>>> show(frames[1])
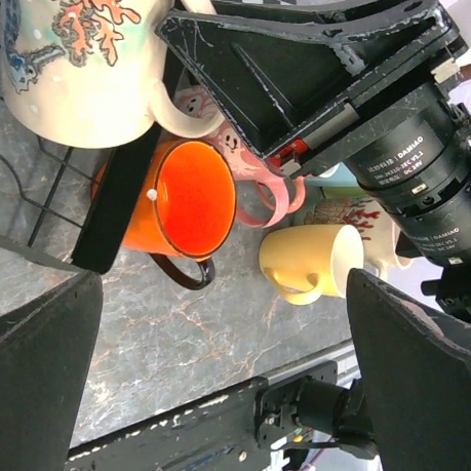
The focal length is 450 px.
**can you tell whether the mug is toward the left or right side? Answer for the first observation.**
right

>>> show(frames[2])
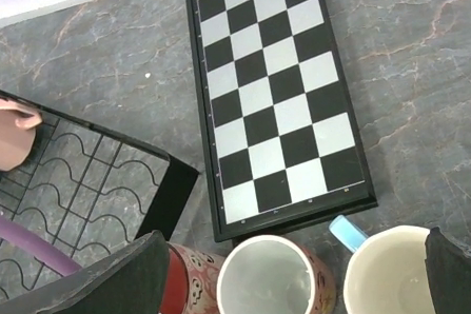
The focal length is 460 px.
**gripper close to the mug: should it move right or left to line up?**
right

